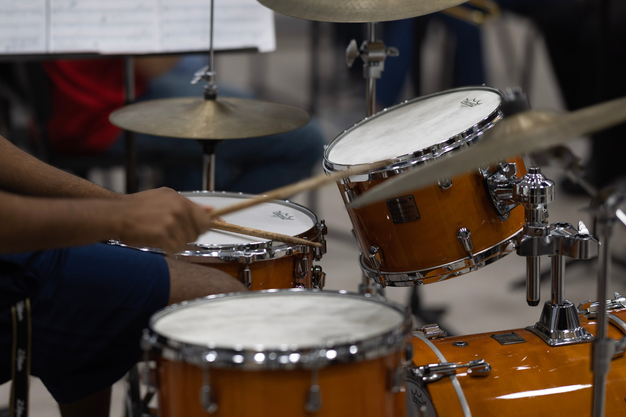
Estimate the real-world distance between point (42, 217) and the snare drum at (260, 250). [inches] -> Close to 18.1 inches.
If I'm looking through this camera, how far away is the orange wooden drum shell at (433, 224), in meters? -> Looks like 1.962 meters.
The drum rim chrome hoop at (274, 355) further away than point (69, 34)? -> No.
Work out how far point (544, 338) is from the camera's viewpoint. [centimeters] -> I'd estimate 191.9 centimeters.
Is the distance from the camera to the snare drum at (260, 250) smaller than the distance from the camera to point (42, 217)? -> No.
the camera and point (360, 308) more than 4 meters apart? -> No.
